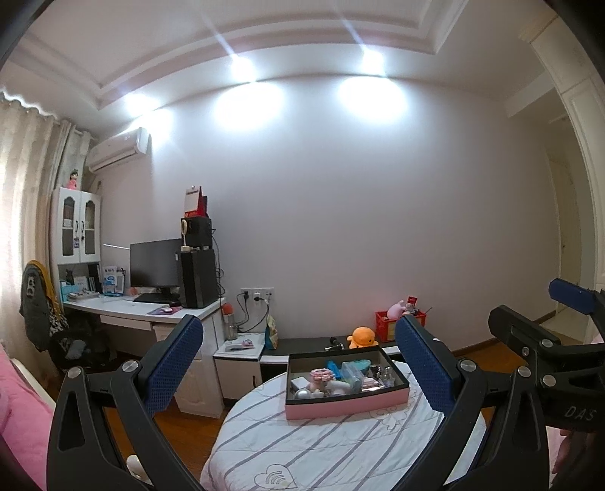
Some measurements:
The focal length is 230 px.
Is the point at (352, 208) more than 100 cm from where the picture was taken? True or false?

true

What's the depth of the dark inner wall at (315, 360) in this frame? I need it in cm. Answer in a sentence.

In this image, the depth of the dark inner wall at (315, 360) is roughly 63.2 cm.

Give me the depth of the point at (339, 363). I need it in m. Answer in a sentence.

The depth of the point at (339, 363) is 0.627 m.

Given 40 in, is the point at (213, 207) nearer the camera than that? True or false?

false

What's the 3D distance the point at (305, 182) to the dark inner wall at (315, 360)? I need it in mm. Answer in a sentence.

A string stretched from the point at (305, 182) to the dark inner wall at (315, 360) would measure 1289 mm.

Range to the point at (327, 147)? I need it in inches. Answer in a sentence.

The z-distance from the camera to the point at (327, 147) is 64.3 in.

